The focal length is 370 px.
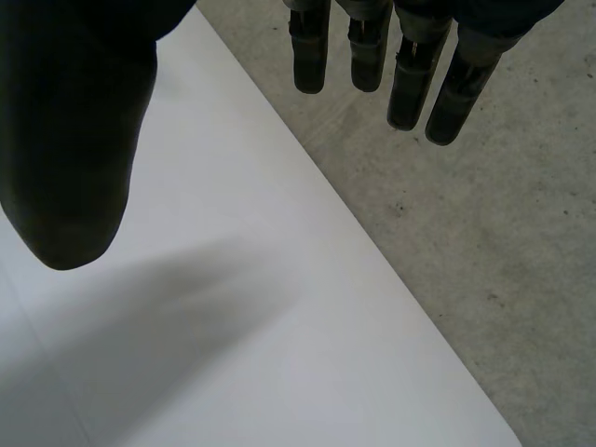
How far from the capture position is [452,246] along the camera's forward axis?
60.3cm

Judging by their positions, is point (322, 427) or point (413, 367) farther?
point (413, 367)

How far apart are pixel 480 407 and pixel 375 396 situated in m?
0.279

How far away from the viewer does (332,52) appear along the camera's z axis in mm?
657

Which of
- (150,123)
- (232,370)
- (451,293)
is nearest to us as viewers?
(232,370)

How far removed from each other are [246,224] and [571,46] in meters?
0.502

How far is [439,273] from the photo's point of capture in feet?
2.029

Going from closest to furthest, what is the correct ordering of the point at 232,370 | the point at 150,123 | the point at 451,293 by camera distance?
the point at 232,370 < the point at 150,123 < the point at 451,293

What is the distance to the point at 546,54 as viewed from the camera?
0.510 metres

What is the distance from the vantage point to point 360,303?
496mm

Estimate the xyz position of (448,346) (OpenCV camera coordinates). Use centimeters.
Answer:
(25.9, 21.3, 61.5)

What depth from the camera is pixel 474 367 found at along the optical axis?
0.610 metres

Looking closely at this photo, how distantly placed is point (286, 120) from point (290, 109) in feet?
0.074

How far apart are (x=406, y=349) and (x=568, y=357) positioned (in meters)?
0.257

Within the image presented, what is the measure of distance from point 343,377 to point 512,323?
0.354m

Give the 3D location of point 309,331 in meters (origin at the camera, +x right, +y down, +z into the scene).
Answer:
(0.016, 0.116, 0.384)

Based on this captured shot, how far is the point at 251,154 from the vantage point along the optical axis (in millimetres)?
539

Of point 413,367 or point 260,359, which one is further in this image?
point 413,367

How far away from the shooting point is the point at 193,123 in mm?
481

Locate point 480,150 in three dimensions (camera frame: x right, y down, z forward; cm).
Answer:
(28.9, -10.9, 56.5)

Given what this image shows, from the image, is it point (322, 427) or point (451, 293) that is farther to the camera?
point (451, 293)

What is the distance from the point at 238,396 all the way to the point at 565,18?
0.621 meters

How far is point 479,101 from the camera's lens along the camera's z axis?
1.828 ft
